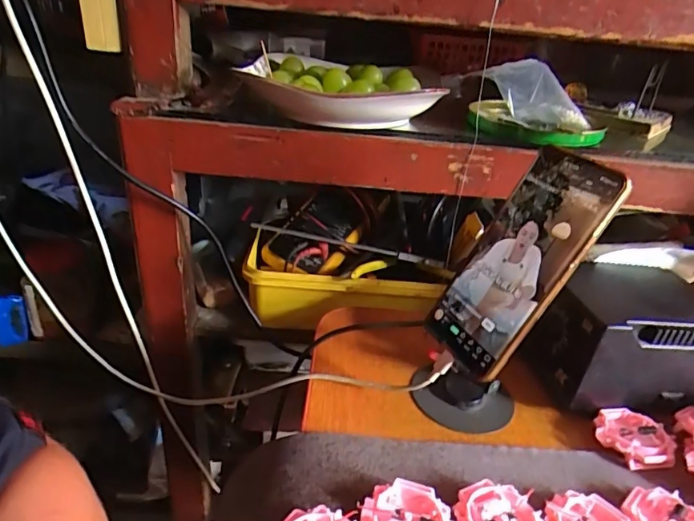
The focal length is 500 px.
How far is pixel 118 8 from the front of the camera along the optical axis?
42.1cm

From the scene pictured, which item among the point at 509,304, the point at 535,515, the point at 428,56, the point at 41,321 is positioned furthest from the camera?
the point at 428,56

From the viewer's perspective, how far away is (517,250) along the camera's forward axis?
360 millimetres

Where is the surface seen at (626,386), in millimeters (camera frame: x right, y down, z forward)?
(220, 99, 395)

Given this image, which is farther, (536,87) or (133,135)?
(536,87)

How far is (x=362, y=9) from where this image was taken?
43.9 centimetres

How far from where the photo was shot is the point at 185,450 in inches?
24.99

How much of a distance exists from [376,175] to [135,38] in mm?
239

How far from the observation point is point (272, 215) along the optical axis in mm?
648

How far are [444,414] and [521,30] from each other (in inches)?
13.12

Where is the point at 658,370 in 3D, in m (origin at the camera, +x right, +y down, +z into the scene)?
(0.241, 0.085, 0.388)

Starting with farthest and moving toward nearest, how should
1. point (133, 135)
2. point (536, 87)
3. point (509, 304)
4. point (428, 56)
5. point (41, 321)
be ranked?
1. point (428, 56)
2. point (41, 321)
3. point (536, 87)
4. point (133, 135)
5. point (509, 304)

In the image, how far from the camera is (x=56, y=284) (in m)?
0.657

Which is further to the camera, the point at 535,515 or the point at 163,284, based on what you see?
the point at 163,284

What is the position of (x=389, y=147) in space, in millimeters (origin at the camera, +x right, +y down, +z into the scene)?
(39, -102, 453)

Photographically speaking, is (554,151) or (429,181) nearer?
(554,151)

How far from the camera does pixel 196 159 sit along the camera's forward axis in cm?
45.3

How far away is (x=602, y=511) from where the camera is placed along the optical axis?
1.016 ft

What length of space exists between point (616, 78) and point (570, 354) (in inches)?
23.88

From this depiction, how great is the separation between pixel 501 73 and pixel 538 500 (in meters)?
0.381

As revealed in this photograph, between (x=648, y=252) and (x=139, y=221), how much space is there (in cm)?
49.1

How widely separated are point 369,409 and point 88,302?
0.465 m

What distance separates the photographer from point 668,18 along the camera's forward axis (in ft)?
1.405
